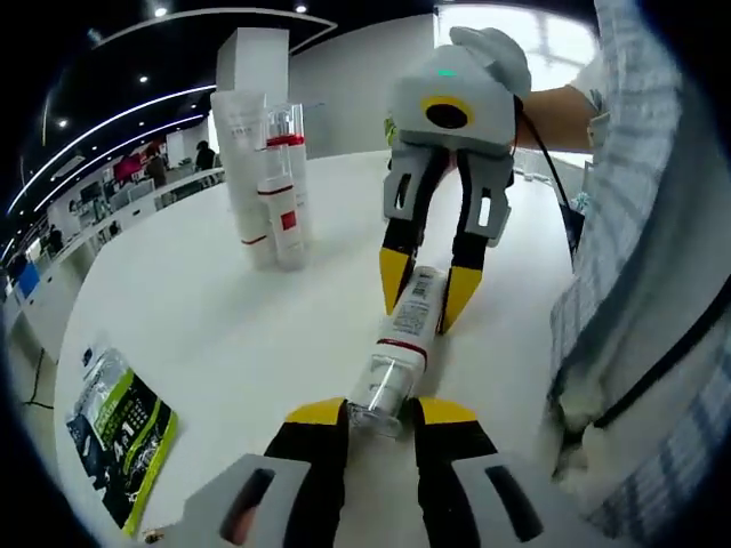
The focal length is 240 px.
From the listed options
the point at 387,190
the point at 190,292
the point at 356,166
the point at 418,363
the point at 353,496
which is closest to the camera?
the point at 353,496

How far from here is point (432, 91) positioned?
94mm

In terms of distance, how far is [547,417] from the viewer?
10.4cm

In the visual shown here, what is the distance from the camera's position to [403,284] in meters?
0.17

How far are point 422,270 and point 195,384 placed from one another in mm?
183

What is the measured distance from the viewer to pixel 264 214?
206mm

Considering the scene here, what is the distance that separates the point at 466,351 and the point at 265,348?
138 mm

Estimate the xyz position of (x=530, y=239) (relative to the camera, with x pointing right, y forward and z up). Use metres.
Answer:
(0.236, 0.309, 0.076)

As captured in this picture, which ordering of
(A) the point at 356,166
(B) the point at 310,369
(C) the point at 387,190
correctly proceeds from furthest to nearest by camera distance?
(A) the point at 356,166, (C) the point at 387,190, (B) the point at 310,369

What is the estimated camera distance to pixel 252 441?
98mm

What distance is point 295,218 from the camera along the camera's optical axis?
0.687 feet

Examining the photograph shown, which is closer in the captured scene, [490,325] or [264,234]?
[490,325]

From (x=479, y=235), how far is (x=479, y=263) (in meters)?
0.02

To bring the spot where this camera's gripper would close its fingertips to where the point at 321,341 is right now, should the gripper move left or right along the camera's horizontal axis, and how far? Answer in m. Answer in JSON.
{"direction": "left", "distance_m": 0.034}

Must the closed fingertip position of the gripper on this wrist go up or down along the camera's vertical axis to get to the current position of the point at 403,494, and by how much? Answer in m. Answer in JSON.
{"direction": "down", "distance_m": 0.045}

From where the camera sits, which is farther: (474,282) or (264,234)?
(264,234)

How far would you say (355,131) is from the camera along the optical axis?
2.47 m

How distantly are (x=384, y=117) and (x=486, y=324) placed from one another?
2779mm

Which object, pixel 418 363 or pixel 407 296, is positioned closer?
pixel 418 363

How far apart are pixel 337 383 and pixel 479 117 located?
17.1 centimetres

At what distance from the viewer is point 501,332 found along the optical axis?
6.47 inches

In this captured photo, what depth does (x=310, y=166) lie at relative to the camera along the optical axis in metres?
0.86

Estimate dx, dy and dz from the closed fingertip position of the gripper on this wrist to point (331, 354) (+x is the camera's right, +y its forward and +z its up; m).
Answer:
(-0.026, 0.026, 0.008)

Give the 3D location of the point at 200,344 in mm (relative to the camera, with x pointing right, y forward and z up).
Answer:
(-137, 149, -43)

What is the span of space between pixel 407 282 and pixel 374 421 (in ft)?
0.33

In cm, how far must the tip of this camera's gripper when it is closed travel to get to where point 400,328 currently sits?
3.4

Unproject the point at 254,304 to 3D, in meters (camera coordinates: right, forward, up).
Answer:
(-0.105, 0.189, -0.013)
